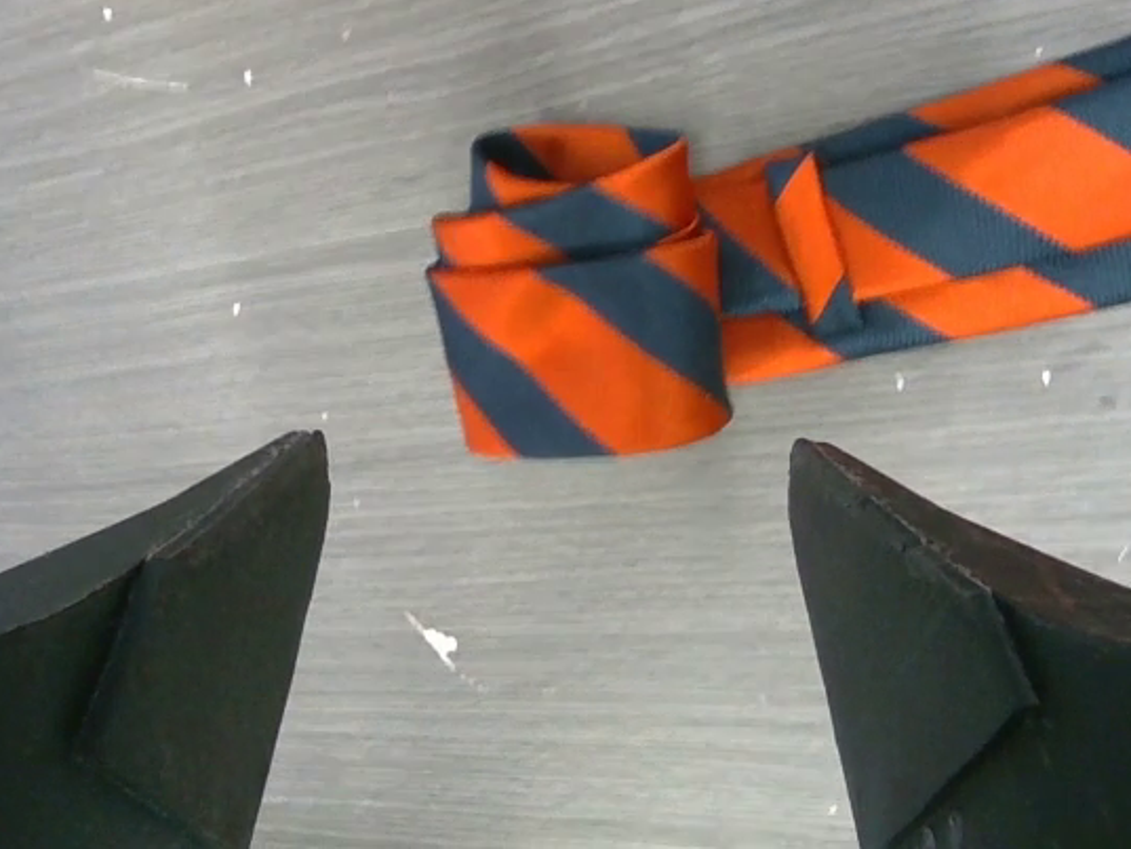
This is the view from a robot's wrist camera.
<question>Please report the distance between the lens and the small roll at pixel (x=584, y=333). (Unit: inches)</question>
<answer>about 8.3 in</answer>
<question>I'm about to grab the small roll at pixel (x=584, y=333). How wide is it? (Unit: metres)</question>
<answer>about 0.072 m</answer>
